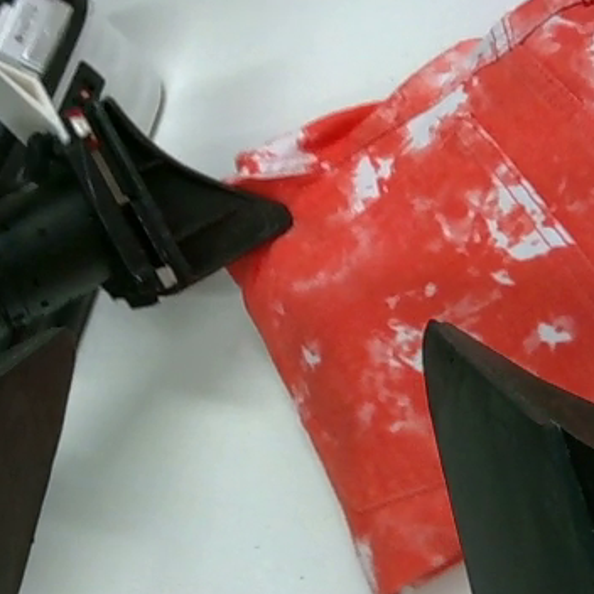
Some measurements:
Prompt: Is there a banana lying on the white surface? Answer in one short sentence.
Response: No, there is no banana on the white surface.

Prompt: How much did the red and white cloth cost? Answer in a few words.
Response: Can't tell from the photo.

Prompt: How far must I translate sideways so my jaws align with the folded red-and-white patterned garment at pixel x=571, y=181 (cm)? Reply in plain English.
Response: Roughly 13.6 cm right for the folded red-and-white patterned garment at pixel x=571, y=181.

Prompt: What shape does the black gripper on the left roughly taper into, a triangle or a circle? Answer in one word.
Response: Triangle

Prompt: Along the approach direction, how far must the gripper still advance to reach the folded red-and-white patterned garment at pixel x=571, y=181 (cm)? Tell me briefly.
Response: About 12.7 cm along the axis.

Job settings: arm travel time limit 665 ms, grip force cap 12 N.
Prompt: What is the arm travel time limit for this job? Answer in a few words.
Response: 665 ms

